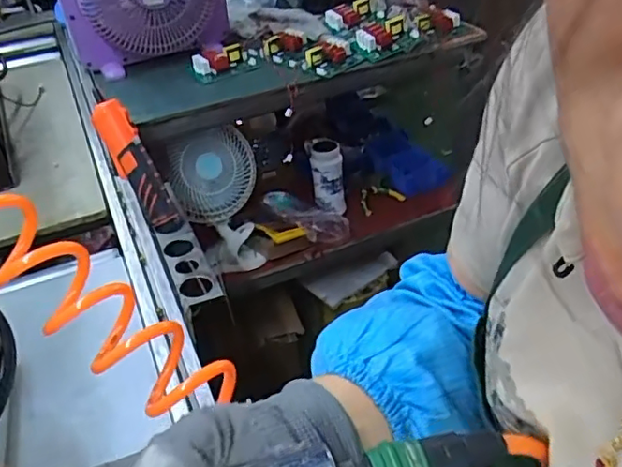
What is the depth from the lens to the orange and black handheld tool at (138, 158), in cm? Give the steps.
Edges: (101, 102), (172, 231)
True size across the view ≈ 20.8 cm
Size in the image = √((172 − 101)² + (231 − 102)²) = 147 px
Focal length ≈ 580 px
Distance from the camera = focal length × true size ÷ size in the image = 580 × 20.8 ÷ 147 = 82.1 cm
